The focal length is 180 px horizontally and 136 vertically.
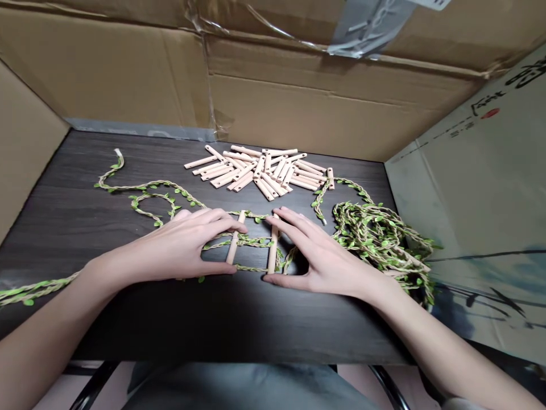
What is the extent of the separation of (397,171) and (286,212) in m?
0.250

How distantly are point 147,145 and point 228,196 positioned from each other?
201mm

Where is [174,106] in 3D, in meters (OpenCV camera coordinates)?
(-0.155, -0.205, 0.275)

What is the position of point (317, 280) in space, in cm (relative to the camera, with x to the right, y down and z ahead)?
(5.3, 12.1, 22.5)

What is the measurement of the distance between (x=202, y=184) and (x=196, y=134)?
0.133m

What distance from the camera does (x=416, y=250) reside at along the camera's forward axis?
302 millimetres

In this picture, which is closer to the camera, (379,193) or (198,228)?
(198,228)

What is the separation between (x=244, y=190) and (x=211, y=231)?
131 millimetres

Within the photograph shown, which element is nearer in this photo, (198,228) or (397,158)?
(198,228)

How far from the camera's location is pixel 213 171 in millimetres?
308

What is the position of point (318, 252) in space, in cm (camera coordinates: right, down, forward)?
(5.5, 7.7, 22.8)

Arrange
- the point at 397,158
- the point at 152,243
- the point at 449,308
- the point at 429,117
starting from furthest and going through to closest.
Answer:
the point at 397,158 → the point at 429,117 → the point at 449,308 → the point at 152,243

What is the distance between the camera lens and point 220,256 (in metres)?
0.259

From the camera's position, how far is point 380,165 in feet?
1.316

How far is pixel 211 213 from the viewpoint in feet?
0.793

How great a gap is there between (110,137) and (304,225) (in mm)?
402

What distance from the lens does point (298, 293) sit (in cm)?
24.9

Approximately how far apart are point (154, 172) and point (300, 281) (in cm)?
31.5

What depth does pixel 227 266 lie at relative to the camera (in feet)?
0.739

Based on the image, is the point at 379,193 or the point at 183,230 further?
the point at 379,193

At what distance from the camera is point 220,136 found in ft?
1.115

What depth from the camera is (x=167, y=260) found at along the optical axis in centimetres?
17.1

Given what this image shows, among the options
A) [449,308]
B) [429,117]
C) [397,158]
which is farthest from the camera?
[397,158]
